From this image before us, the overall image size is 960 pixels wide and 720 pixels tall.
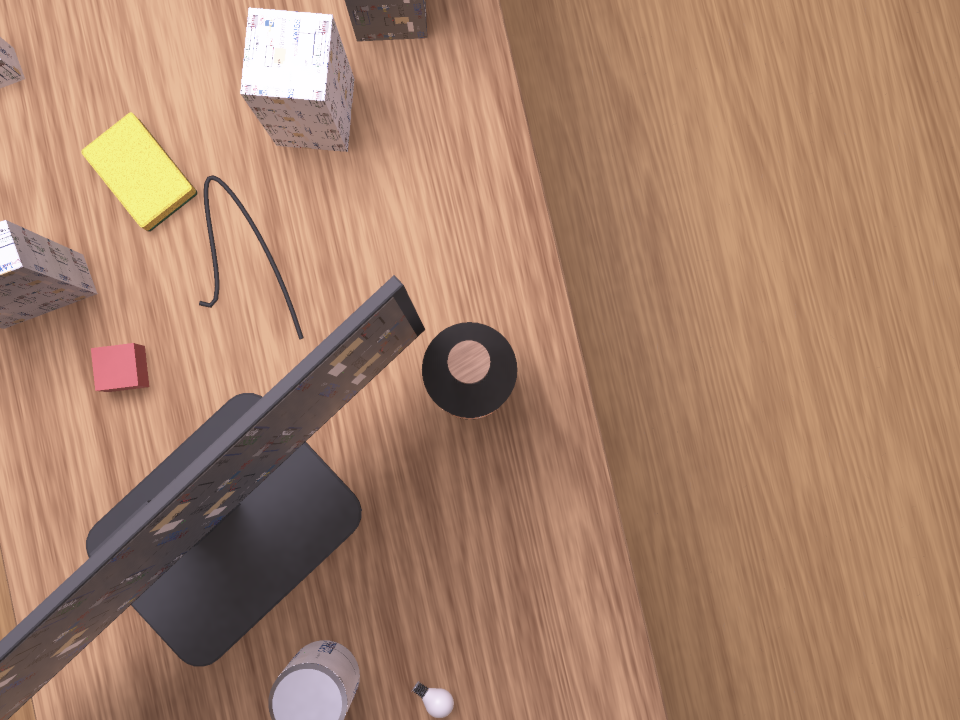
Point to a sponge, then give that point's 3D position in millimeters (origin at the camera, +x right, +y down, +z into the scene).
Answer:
[139,172], at (-316, -174, 1157)

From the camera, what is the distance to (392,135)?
3.902 feet

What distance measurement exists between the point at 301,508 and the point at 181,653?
17.2cm

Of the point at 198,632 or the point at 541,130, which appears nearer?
the point at 198,632

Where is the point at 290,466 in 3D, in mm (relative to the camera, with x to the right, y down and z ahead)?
(-176, 99, 1161)

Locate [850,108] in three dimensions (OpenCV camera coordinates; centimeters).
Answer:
(54.7, -37.1, 184.1)

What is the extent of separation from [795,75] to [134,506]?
1.18m

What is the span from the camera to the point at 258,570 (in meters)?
1.16

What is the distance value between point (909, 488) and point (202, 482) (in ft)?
4.37

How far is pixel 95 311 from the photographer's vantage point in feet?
3.87

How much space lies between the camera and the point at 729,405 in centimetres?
181.6

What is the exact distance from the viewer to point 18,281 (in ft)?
3.36

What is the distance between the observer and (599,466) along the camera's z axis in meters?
1.17

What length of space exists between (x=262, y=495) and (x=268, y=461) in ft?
0.78

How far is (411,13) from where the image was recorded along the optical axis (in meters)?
1.12

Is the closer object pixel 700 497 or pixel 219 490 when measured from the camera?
pixel 219 490

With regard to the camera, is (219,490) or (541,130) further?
(541,130)

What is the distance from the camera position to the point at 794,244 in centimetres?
182.9

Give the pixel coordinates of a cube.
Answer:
(120, 367)
